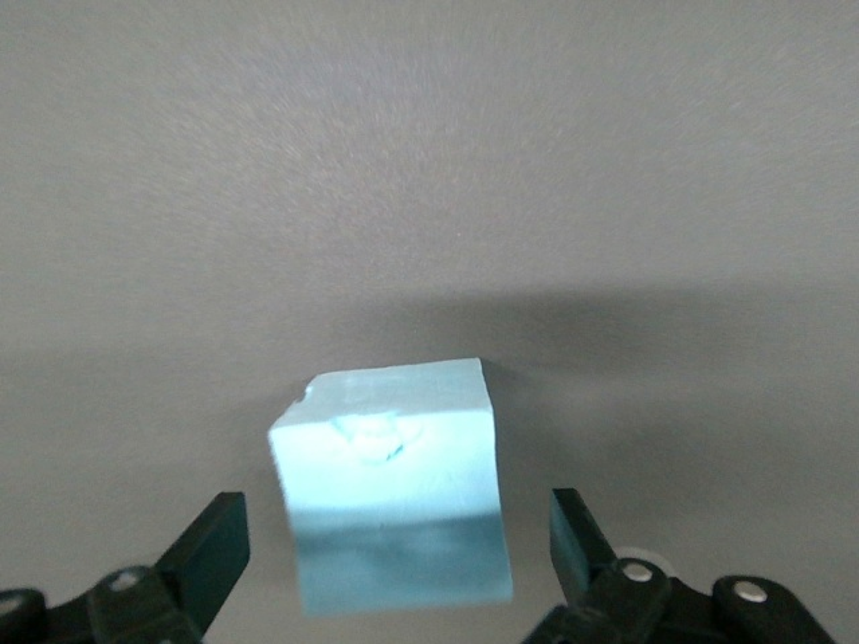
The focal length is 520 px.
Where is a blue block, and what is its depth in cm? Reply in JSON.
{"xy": [383, 452], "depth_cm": 13.7}
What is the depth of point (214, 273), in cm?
18.3
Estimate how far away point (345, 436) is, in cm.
13.7
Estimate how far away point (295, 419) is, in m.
0.14
